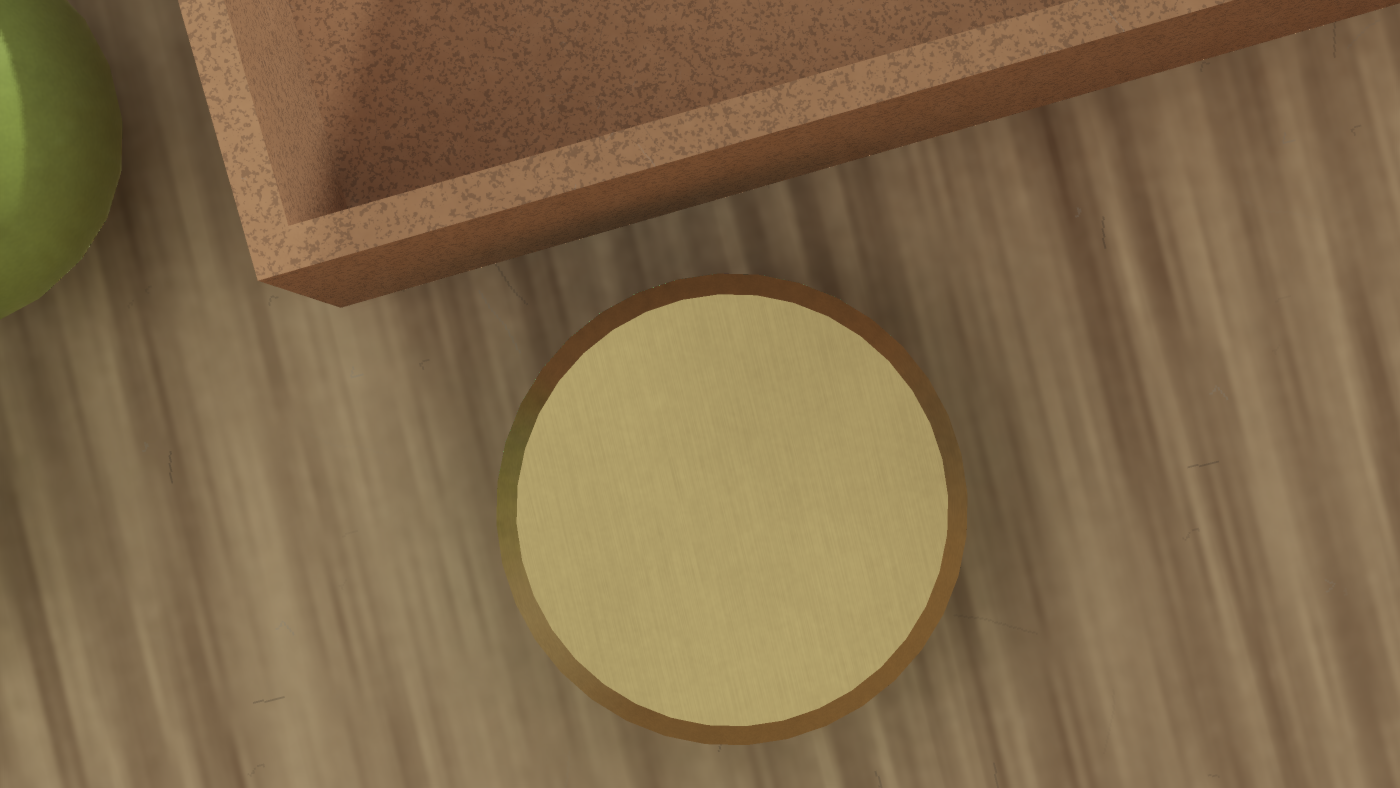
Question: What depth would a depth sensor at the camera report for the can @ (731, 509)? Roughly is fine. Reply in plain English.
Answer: Estimated at 363 mm.

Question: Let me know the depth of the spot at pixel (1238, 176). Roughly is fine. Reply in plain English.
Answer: I'd say 399 mm.

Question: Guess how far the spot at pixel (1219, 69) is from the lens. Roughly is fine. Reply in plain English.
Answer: Roughly 399 mm from the viewpoint.

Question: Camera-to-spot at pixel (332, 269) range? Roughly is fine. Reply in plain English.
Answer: Roughly 336 mm from the viewpoint.

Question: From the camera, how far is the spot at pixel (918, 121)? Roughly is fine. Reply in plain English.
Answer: I'd say 365 mm.

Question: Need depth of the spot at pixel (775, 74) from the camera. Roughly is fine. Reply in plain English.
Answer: Somewhere near 396 mm.

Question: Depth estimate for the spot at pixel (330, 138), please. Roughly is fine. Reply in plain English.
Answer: It's 396 mm away.

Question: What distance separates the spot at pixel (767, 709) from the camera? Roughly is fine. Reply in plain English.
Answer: 362 mm.

